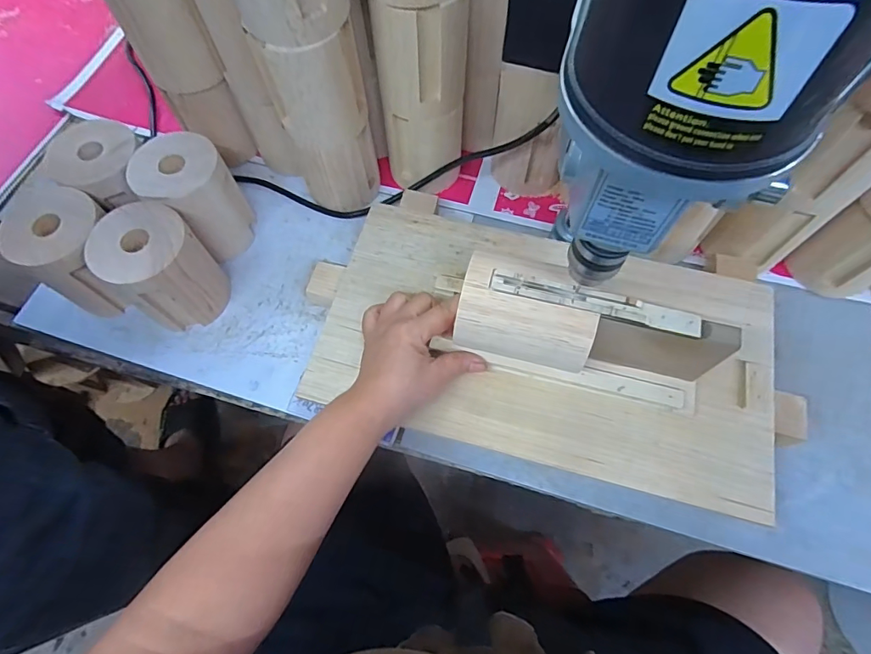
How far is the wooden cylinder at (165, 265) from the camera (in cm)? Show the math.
Edge pixels: (101, 218), (220, 314)
True span ≈ 14.0 cm
Apparent span = √((220 - 101)² + (314 - 218)²) = 153 px
Focal length ≈ 480 px
Distance = focal length · true span / apparent span = 480 · 14.0 / 153 = 43.9 cm
